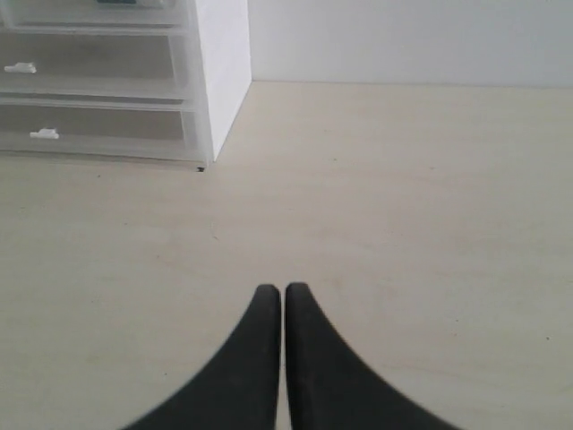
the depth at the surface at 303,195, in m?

About 0.437 m

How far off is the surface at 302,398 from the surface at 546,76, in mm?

About 685 mm

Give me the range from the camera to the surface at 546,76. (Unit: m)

About 0.620 m

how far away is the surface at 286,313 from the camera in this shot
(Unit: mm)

About 102 mm

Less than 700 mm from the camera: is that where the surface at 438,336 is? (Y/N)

Y

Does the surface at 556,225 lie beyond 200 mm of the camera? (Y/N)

Y

